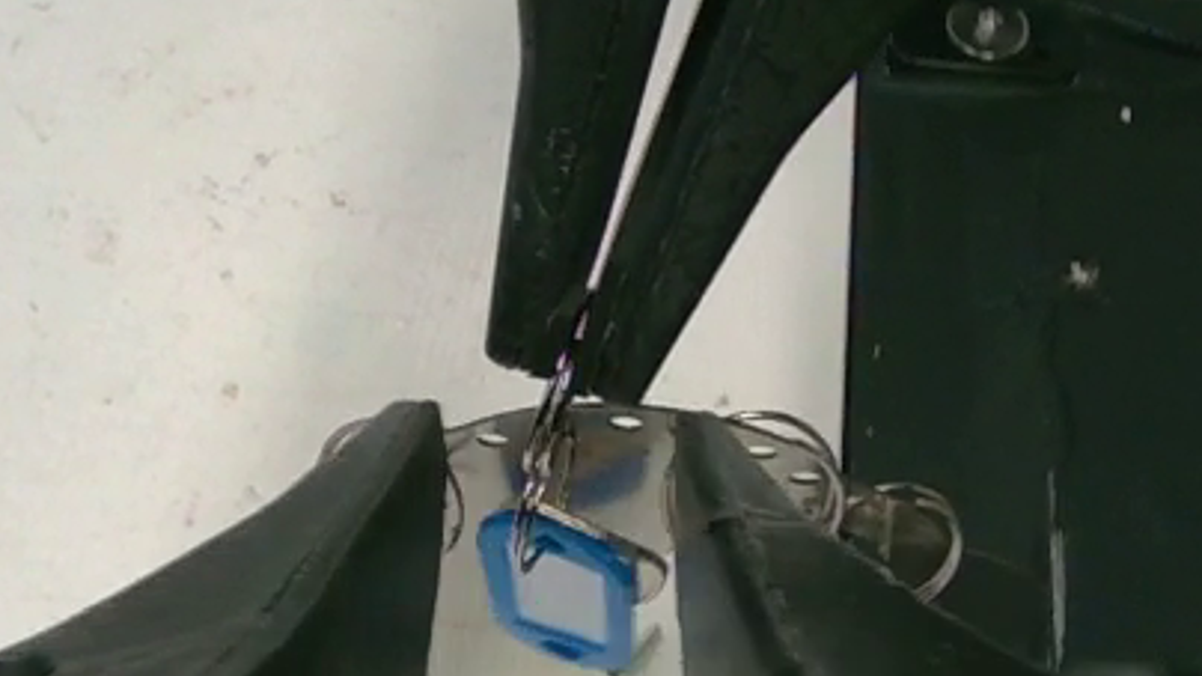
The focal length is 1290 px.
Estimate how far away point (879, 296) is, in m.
0.425
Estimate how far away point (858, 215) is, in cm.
44.2
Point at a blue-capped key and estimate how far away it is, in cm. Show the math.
Pixel: (566, 597)
Edges: (479, 559), (632, 617)
Span in the image = sqrt((632 - 479)^2 + (617 - 559)^2) = 164 px
Actual span: about 2.2 cm
Depth = focal length * actual span / span in the image = 1290 * 2.2 / 164 = 17.3 cm
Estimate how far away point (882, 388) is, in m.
0.407
